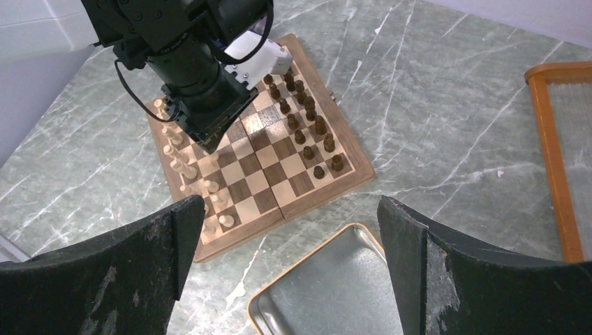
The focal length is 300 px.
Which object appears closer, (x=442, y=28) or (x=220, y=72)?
(x=220, y=72)

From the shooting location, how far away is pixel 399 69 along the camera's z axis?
503 mm

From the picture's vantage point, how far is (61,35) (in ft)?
0.614

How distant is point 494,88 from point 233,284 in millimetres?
497

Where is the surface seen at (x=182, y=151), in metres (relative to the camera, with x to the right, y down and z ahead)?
(-0.190, -0.024, 0.482)

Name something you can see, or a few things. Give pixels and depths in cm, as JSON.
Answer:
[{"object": "board", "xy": [279, 178], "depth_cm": 44.6}]

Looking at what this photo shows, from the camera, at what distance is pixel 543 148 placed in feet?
1.365

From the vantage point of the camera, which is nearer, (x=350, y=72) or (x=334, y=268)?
(x=334, y=268)

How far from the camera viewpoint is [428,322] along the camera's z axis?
0.298 feet

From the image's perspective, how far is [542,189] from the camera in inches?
16.41

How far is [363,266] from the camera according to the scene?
412 millimetres

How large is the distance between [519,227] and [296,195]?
30.7 centimetres

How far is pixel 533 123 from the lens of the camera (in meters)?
0.446

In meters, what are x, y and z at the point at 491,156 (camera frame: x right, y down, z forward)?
(0.278, -0.014, 0.439)

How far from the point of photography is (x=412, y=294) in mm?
104

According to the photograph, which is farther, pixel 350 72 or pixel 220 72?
pixel 350 72

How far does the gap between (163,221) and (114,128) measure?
530mm

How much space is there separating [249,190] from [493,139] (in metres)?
0.370
